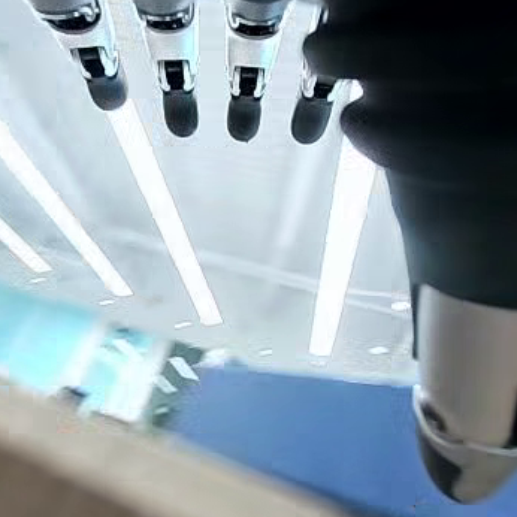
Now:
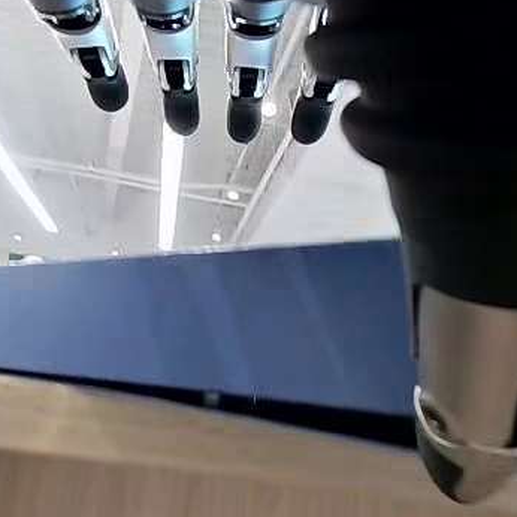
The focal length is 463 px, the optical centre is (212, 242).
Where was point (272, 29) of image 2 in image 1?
on the gripper
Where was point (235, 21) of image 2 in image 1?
on the gripper
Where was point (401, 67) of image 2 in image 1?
on the gripper
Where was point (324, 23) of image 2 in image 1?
on the gripper
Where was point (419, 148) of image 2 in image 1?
on the gripper
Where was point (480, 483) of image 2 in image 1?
on the gripper
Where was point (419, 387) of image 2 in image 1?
on the gripper
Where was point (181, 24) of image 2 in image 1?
on the gripper
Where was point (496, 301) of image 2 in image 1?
on the gripper
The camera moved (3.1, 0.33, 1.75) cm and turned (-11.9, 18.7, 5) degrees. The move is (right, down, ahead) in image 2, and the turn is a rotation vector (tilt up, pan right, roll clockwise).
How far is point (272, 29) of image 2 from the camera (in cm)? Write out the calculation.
Match in image 1: it moves with the camera, so can't triangulate
Depth ≈ 14.8 cm
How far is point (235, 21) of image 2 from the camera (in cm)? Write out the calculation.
Match in image 1: it moves with the camera, so can't triangulate
Depth ≈ 14.8 cm
